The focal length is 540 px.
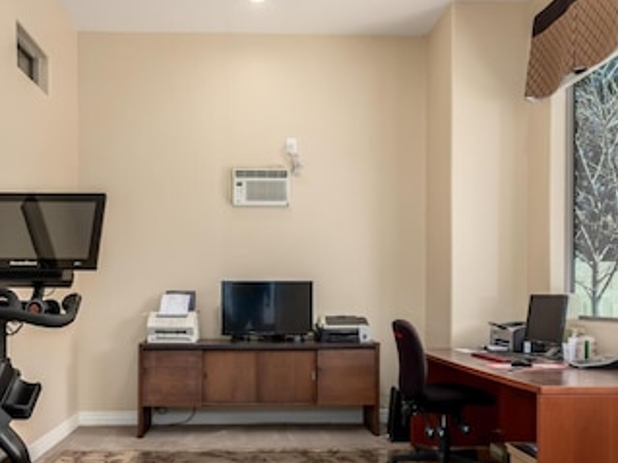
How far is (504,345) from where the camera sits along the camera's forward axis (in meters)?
3.75

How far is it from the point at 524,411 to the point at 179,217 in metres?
2.98

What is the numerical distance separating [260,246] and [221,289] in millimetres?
494

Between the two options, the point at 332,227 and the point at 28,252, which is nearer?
the point at 28,252

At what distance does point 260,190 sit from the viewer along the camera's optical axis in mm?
4648

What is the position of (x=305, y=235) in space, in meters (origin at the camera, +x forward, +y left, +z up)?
(4.68, 0.05, -0.05)

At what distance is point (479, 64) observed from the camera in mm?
4382

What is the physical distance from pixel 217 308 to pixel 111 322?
0.91 m

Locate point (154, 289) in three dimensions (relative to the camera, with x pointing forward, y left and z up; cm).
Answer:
(448, 132, -50)

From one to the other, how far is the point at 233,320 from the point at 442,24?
2.86m

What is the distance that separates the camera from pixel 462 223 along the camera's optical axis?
422 centimetres

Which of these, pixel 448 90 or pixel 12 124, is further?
pixel 448 90

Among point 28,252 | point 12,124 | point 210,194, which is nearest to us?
point 28,252

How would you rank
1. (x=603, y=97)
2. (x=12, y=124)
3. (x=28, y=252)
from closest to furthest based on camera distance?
(x=28, y=252), (x=12, y=124), (x=603, y=97)

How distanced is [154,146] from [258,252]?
1259mm

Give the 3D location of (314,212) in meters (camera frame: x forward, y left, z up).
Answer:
(4.71, -0.03, 0.14)

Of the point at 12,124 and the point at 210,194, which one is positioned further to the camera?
the point at 210,194

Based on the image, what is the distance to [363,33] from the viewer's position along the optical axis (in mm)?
4904

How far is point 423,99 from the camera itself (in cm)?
492

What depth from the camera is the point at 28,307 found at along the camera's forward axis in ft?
5.65

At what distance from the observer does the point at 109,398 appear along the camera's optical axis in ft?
14.2

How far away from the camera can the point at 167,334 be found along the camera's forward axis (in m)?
4.11

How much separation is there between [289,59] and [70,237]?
130 inches
